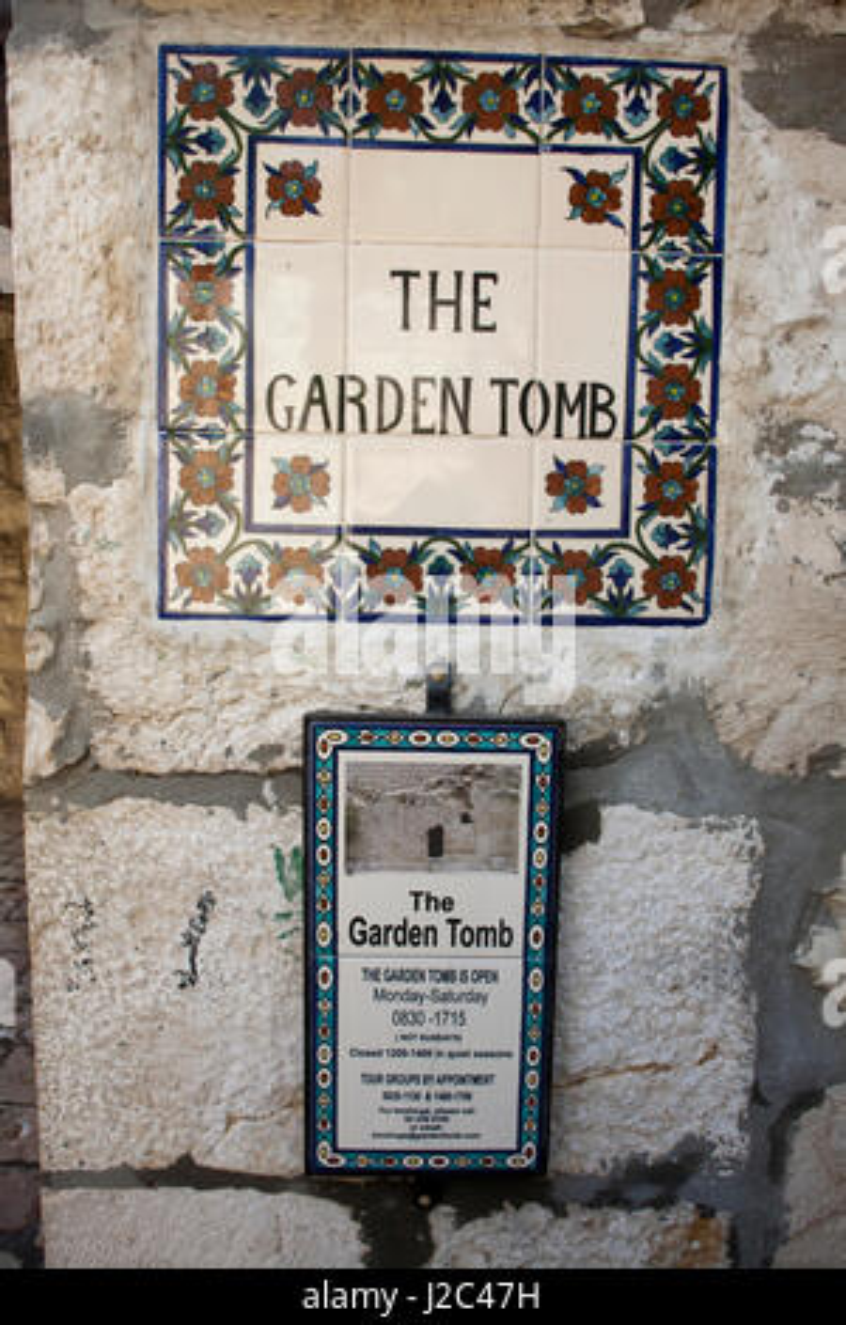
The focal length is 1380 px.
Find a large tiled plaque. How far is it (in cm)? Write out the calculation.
Pixel: (441, 336)
Edge pixels: (368, 54), (514, 618)
Span in pixels = √((514 - 368)² + (618 - 54)²) = 583 px
Physical span ≈ 46.1 cm
Distance = focal length · physical span / span in pixels = 1380 · 46.1 / 583 = 109.1 cm
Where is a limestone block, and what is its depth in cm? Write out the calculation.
Pixel: (655, 990)
Edge pixels: (641, 1157), (669, 816)
Span in pixels = √((669 - 641)² + (1157 - 816)²) = 342 px
Physical span ≈ 28.4 cm
Distance = focal length · physical span / span in pixels = 1380 · 28.4 / 342 = 114.6 cm
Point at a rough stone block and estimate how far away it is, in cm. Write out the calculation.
Pixel: (167, 988)
Edge pixels: (148, 802), (184, 1154)
Span in pixels = √((184 - 148)² + (1154 - 802)²) = 354 px
Physical span ≈ 29.1 cm
Distance = focal length · physical span / span in pixels = 1380 · 29.1 / 354 = 113.4 cm
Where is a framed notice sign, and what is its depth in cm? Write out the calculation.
Pixel: (430, 943)
Edge pixels: (424, 1168), (430, 717)
Span in pixels = √((430 - 424)² + (1168 - 717)²) = 451 px
Physical span ≈ 36.4 cm
Distance = focal length · physical span / span in pixels = 1380 · 36.4 / 451 = 111.4 cm
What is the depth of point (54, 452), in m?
1.08
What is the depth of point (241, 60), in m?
1.07
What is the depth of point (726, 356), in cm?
109.7
